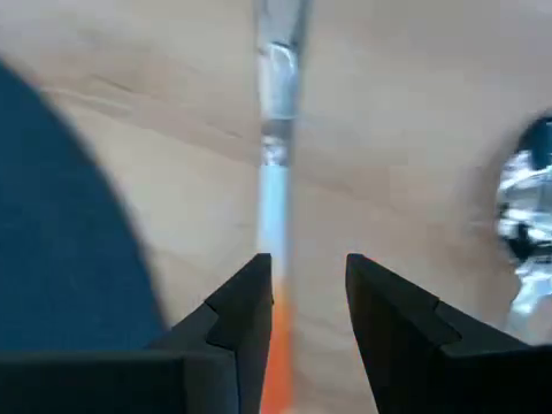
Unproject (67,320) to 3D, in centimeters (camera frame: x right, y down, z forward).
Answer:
(-9.1, 4.9, 16.2)

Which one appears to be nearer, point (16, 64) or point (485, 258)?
point (485, 258)

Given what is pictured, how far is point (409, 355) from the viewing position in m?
0.067

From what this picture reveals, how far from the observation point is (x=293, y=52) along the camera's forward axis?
0.484 feet

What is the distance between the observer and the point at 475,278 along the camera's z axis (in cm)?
13.9

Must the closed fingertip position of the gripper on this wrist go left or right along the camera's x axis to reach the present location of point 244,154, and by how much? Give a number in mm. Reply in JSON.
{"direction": "left", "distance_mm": 23}

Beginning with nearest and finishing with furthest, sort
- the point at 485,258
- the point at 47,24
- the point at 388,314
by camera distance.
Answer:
the point at 388,314 < the point at 485,258 < the point at 47,24

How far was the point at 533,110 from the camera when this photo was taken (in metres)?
0.136

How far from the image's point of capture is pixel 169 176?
15.5 centimetres

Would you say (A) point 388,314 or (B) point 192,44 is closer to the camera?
(A) point 388,314

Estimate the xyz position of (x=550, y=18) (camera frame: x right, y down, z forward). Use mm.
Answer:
(100, -68, 134)

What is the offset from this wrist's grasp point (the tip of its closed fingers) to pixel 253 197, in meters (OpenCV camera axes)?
(-0.020, -0.023, 0.041)

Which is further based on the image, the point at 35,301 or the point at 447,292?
the point at 35,301

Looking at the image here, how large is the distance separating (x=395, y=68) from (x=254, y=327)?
0.381 ft

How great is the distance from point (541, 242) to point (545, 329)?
3.2cm

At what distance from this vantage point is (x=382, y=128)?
0.143 metres

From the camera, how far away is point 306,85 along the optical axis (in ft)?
0.482

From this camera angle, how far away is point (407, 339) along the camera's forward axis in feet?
0.222

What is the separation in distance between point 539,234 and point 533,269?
0.044 feet

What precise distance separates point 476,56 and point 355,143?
2.14 inches

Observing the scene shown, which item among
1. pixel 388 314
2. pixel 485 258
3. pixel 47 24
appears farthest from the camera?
pixel 47 24

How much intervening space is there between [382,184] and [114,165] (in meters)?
0.110

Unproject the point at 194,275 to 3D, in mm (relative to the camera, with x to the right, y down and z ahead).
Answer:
(-33, 28, 154)

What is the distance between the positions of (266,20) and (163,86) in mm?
50

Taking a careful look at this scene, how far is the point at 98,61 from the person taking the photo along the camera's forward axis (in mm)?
158

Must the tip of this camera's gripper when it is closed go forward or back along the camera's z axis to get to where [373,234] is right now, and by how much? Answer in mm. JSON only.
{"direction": "forward", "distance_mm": 35}

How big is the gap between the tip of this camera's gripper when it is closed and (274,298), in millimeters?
46
